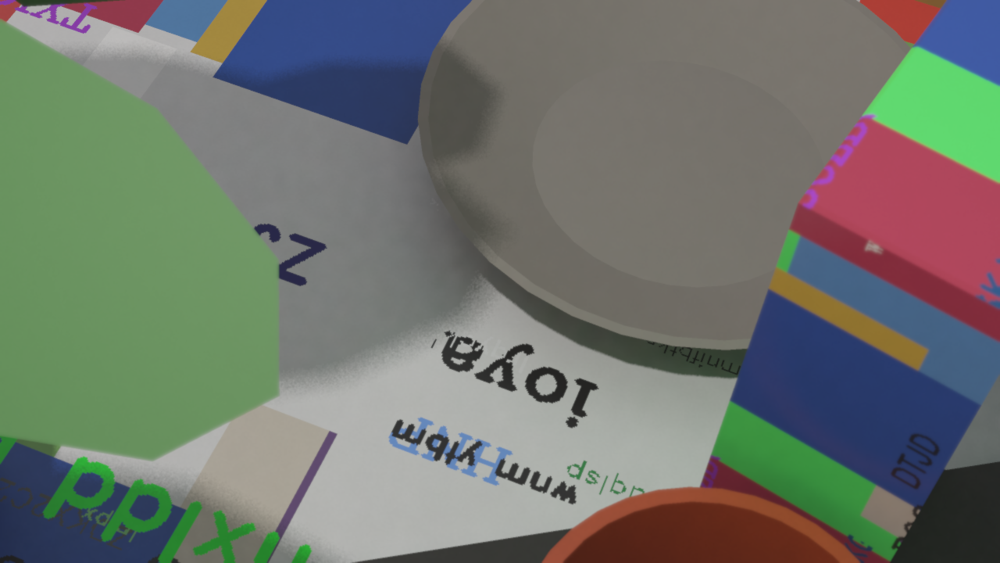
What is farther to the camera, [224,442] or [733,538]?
[224,442]

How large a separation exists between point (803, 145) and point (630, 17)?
0.224 ft

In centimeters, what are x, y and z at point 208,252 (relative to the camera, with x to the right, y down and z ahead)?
(-3.7, -0.4, 20.1)

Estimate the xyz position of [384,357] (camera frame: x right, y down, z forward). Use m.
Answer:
(-0.031, 0.021, 0.433)

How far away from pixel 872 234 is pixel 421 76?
0.274 meters

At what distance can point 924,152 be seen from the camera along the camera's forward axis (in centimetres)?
25.1

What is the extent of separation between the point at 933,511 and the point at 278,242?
0.631ft

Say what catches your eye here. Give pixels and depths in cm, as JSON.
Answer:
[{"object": "plate", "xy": [645, 147], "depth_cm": 48.0}]

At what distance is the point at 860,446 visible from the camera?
0.904 feet

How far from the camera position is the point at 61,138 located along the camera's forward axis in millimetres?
204

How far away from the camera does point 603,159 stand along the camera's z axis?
0.476 metres

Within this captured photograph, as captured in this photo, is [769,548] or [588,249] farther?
[588,249]

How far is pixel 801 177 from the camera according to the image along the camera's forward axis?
47.7 cm

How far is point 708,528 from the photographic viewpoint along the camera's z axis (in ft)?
0.962

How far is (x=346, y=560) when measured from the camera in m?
0.397

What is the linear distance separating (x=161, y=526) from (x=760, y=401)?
0.178m

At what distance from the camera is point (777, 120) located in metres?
0.490

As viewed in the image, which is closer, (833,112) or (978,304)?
(978,304)
